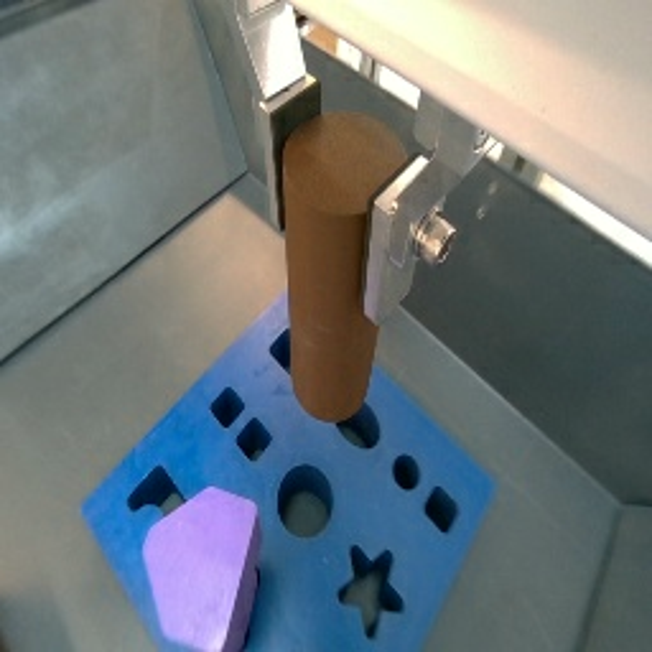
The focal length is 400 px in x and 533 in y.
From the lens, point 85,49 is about 44 centimetres away.
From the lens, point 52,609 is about 31 centimetres away.
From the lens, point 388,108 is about 38 centimetres away.
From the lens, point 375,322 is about 13 centimetres away.
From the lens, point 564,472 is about 38 centimetres away.
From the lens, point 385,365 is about 42 centimetres away.
